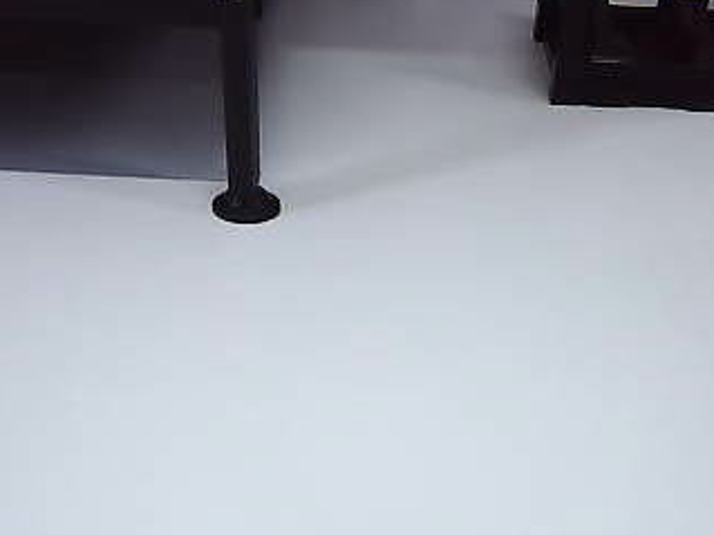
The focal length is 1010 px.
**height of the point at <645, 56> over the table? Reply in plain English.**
The point at <645, 56> is 0.8 inches above the table.

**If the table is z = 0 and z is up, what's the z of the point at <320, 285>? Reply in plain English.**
Measured up from the table, the point at <320, 285> is at 0.0 inches.

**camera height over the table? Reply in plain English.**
The lens's height over the table is 8.0 inches.

